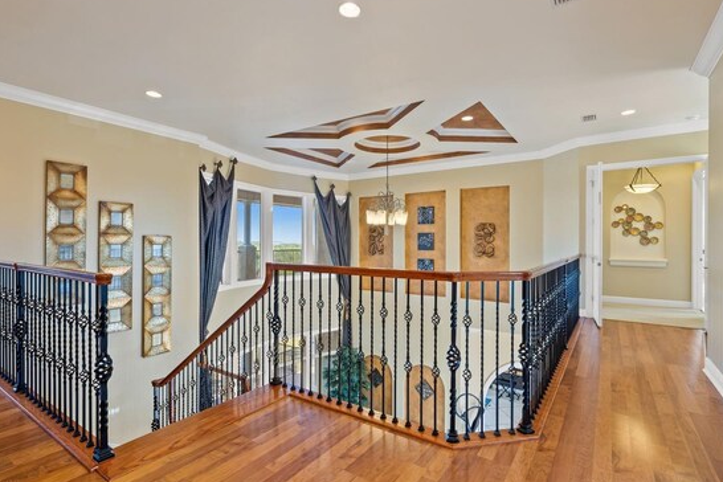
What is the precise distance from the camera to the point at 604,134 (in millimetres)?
4851

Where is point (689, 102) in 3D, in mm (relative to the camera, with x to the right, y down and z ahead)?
(3498, -1476, 3714)

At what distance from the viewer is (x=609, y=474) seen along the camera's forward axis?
1809 millimetres

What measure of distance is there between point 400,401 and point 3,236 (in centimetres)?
658

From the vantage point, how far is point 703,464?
1.85 meters

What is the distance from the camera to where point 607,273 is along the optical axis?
265 inches

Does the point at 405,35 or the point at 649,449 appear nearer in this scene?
the point at 649,449

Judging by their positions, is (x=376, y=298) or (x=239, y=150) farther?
(x=376, y=298)

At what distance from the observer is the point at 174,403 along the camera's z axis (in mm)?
4531

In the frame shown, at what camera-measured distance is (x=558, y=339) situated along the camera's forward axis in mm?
3428

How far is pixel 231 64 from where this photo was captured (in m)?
3.15

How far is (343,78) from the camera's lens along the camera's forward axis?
337cm

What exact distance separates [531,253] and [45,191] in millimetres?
6496

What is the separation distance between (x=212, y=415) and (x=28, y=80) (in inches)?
139

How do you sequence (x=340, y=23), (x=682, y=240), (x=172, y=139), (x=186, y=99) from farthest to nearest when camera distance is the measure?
(x=682, y=240)
(x=172, y=139)
(x=186, y=99)
(x=340, y=23)

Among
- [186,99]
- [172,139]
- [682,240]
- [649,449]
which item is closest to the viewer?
[649,449]

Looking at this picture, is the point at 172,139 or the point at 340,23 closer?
the point at 340,23

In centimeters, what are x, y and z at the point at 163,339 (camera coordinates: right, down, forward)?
(-251, 125, 474)

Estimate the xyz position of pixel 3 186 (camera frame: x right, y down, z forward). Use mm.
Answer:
(-3466, -535, 3688)

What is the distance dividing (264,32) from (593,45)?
248 centimetres

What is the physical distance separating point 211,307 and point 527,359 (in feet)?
14.8

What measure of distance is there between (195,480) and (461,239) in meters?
5.72

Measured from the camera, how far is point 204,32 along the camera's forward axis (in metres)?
2.68
